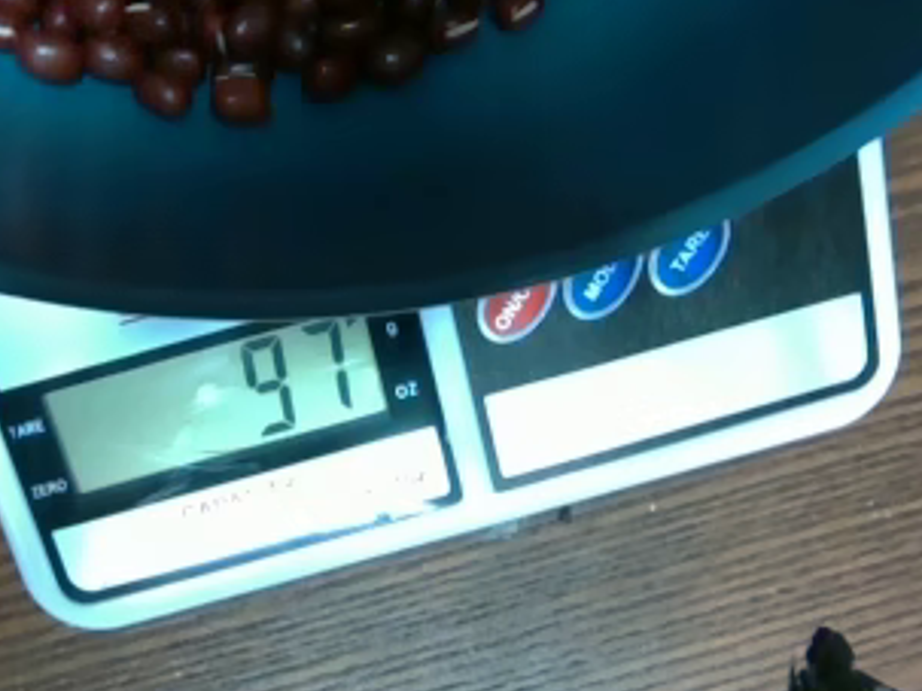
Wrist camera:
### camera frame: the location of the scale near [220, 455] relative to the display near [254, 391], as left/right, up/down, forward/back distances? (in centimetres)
left: 0.6 centimetres, down: 1.0 centimetres, forward: 0.2 centimetres

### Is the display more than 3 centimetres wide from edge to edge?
no

